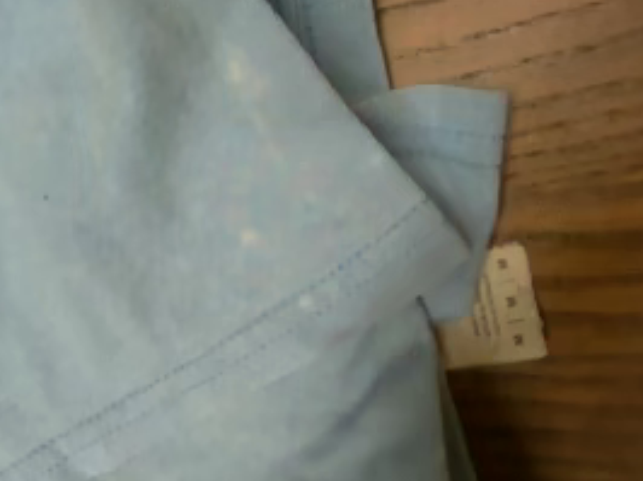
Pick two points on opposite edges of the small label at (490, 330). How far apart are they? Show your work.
True size: about 2.1 cm
Edges: (481, 273), (496, 364)
Size in the image = sqrt((496 - 481)^2 + (364 - 273)^2) = 92 px
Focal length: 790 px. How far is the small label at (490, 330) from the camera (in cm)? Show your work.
Distance = focal length * true size / size in the image = 790 * 2.1 / 92 = 18.0 cm
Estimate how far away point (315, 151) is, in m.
0.167
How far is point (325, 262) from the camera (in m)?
0.171
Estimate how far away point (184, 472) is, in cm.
19.4
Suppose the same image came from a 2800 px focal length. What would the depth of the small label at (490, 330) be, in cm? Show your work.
Distance = focal length * true size / size in the image = 2800 * 2.1 / 92 = 63.9 cm
